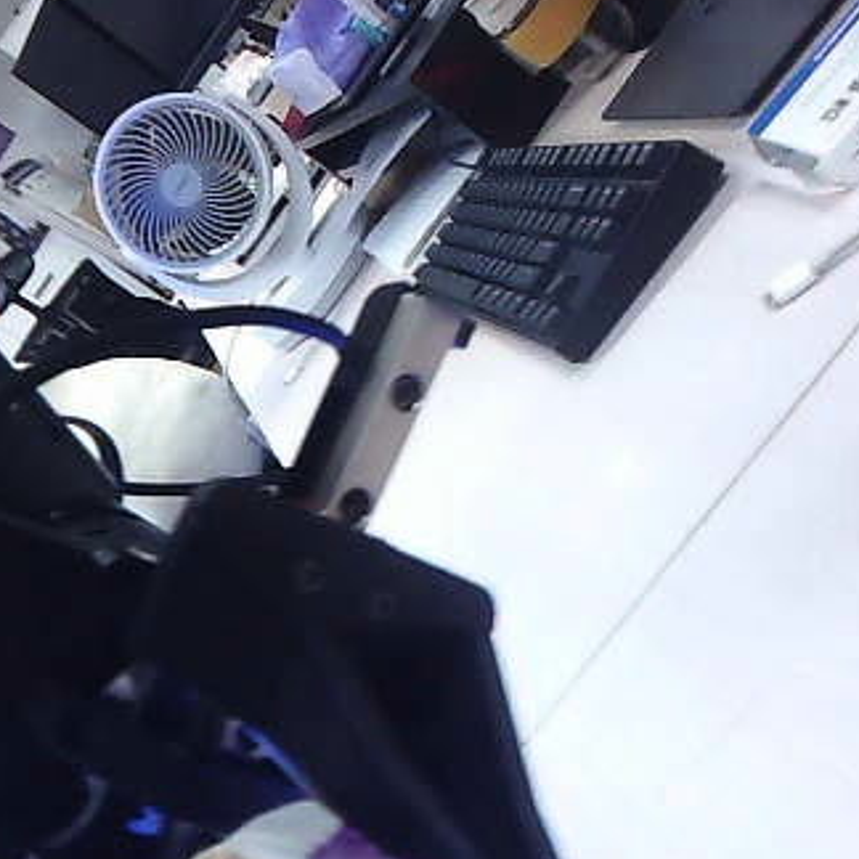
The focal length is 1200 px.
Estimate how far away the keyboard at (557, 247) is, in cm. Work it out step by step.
Real size ≈ 12.7 cm
Endpoints: (515, 328), (613, 143)
Size in the image = √((613 - 515)² + (328 - 143)²) = 209 px
Distance = focal length · real size / size in the image = 1200 · 12.7 / 209 = 72.9 cm
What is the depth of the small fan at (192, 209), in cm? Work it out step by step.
Real size ≈ 21.2 cm
Endpoints: (153, 272), (254, 113)
Size in the image = √((254 - 153)² + (272 - 113)²) = 188 px
Distance = focal length · real size / size in the image = 1200 · 21.2 / 188 = 135.3 cm
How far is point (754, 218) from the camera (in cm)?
62.8
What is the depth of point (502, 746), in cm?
17.4
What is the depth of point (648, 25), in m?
0.932
